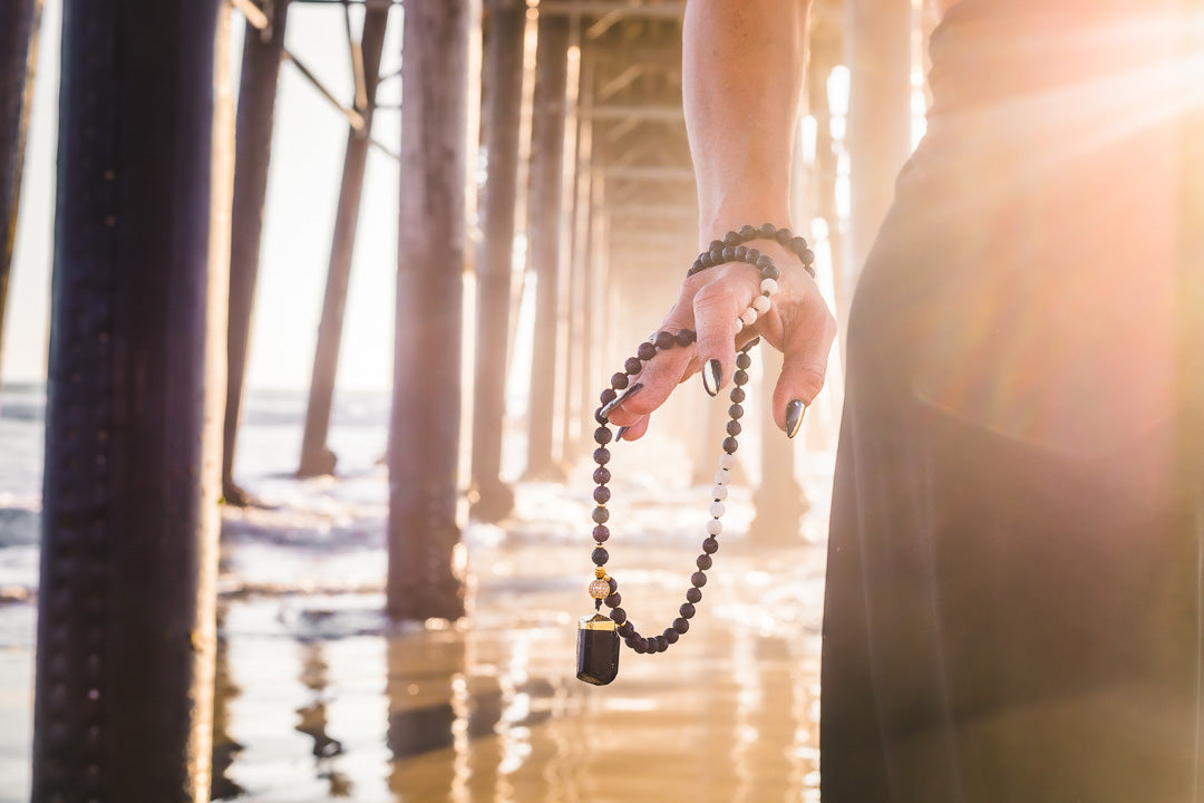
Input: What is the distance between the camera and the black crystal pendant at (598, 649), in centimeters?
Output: That's 84.9 cm.
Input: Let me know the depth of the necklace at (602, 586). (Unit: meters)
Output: 0.862 m.
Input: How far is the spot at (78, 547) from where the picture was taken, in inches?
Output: 42.9 in or so.
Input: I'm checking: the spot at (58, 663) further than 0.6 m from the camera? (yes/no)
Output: Yes
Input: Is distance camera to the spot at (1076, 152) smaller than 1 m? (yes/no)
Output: Yes
